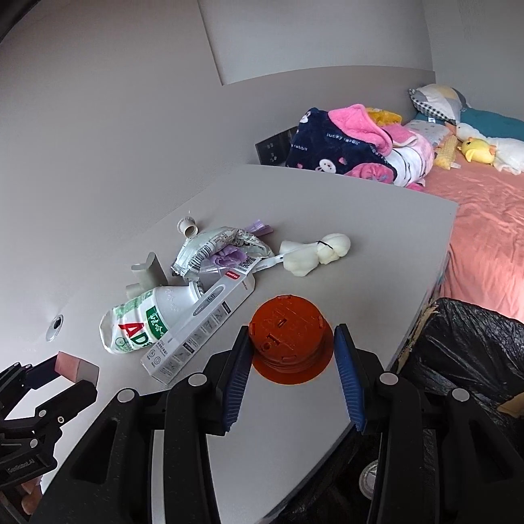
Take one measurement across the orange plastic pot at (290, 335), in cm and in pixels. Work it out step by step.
Physical size ≈ 4.5 cm
Edge pixels: (286, 294), (297, 384)
Size in pixels = √((297 − 286)² + (384 − 294)²) = 91 px
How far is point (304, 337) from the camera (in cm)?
10.7
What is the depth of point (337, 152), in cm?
53.4
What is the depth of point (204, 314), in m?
0.221
